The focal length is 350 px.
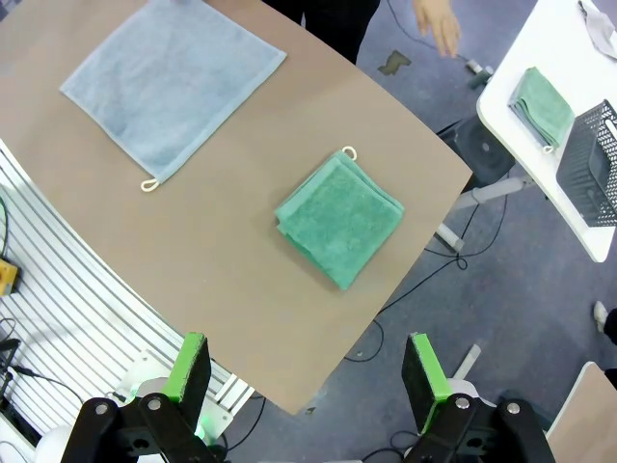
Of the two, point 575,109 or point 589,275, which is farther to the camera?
point 589,275

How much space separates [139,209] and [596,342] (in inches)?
106.71

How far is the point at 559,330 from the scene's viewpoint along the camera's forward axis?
1.705 m

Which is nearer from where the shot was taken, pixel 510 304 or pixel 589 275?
pixel 510 304

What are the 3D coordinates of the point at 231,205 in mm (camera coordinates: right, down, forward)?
(-134, -55, 585)

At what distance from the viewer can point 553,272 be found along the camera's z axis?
1723 millimetres

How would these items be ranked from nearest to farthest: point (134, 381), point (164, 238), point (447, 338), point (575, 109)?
point (164, 238) → point (134, 381) → point (575, 109) → point (447, 338)

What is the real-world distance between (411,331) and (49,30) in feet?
5.724

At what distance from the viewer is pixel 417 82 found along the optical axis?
65.65 inches

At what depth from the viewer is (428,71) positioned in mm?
1687

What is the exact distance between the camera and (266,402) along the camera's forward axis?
1.427 m

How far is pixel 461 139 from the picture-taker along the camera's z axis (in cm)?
119.3

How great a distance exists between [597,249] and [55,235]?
1385mm

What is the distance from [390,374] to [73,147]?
59.78 inches

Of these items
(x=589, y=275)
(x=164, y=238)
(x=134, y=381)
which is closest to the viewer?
(x=164, y=238)

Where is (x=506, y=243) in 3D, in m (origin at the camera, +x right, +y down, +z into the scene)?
(1.053, 0.028, 1.673)

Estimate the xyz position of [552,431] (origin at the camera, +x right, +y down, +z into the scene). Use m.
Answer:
(0.769, 0.613, 0.788)

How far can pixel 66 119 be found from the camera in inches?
21.34

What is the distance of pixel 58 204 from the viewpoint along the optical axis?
52.9 cm

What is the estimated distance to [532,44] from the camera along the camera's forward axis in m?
0.768

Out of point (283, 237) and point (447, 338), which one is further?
point (447, 338)

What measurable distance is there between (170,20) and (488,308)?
70.60 inches

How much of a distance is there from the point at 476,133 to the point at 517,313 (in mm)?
1050
